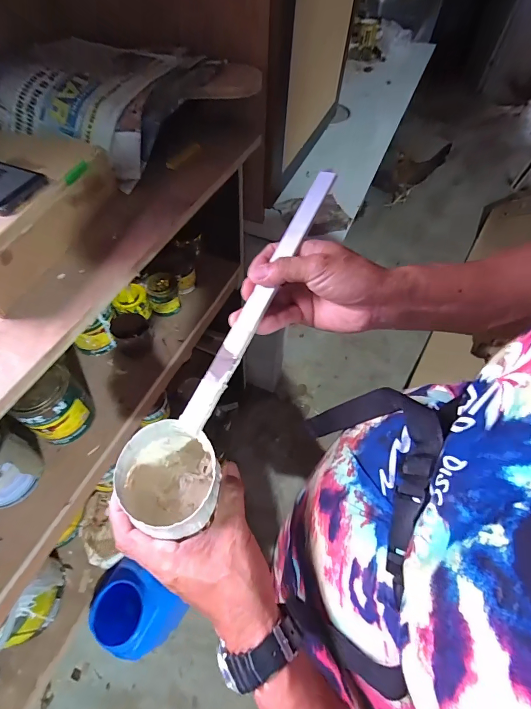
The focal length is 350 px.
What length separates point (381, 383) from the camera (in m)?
1.50

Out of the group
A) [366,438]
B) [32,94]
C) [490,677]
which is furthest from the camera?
[32,94]

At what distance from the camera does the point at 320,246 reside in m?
0.33

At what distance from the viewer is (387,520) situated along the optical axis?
279mm

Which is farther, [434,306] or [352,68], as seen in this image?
[352,68]

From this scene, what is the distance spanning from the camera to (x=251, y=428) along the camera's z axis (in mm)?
1419

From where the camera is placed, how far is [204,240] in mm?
804

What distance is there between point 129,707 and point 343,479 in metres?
1.18

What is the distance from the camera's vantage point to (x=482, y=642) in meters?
0.16

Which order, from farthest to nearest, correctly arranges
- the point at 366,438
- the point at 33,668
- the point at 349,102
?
1. the point at 349,102
2. the point at 33,668
3. the point at 366,438

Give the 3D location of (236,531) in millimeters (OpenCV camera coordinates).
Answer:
(-26, 143, 297)

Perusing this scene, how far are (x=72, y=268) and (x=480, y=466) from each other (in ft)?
1.49

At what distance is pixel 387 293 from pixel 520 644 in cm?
23.3

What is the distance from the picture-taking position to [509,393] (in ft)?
0.74

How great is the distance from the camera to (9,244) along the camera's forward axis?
34.5 cm

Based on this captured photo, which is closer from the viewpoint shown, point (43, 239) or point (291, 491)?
point (43, 239)

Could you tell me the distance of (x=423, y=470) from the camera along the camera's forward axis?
0.890 feet

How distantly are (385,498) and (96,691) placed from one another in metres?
1.25

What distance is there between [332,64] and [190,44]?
340mm

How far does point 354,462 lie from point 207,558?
0.15 m

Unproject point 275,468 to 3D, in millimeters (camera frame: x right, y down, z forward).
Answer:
(28, 436, 1412)

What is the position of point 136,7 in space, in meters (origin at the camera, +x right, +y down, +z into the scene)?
(-0.286, -0.772, 0.681)

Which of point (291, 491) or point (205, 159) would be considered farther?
point (291, 491)
